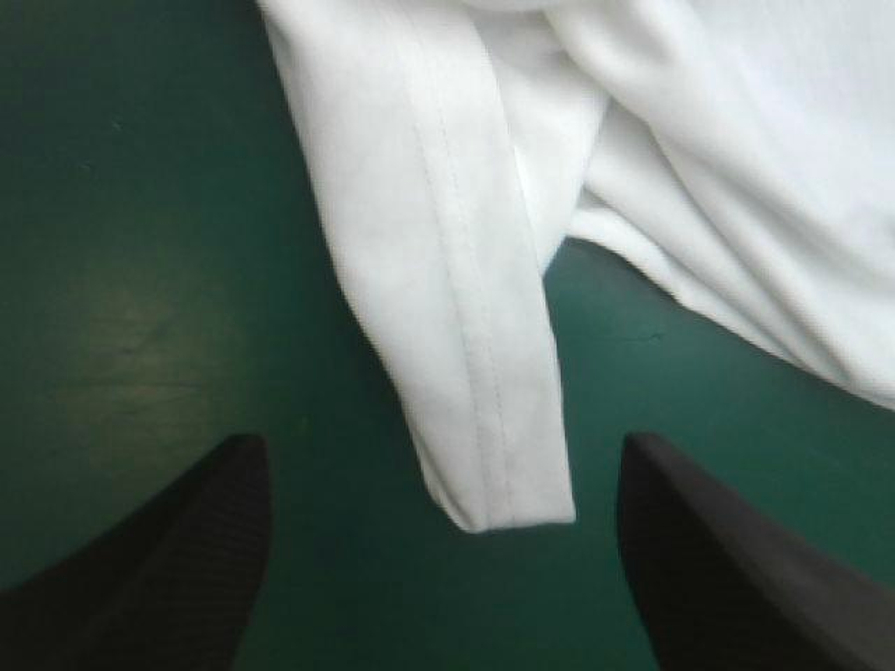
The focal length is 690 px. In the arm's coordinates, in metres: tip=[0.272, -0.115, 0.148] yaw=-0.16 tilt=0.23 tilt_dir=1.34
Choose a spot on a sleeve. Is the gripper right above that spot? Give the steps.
Sleeve: at (481, 406)
Where the gripper would land: (444, 407)
Offset right in the picture ≈ 0.008 m
Offset up in the picture ≈ -0.001 m
Picture right, in the arm's axes = (cos(yaw), sin(yaw)) = (cos(-0.16), sin(-0.16)) = (0.987, -0.159)
Picture up, in the arm's axes = (-sin(yaw), cos(yaw)) = (0.159, 0.987)
Move = offset right × picture right + offset up × picture up = 0.008 × (0.987, -0.159) + (-0.001) × (0.159, 0.987) = (0.008, -0.002) m
Target = tip + move = (0.272, -0.115) + (0.008, -0.002) = (0.280, -0.117) m
Distance to move = √(0.008² + (-0.002)²) = 0.008 m
Lined up (within 0.02 m)? 0.008 < 0.02, so yes
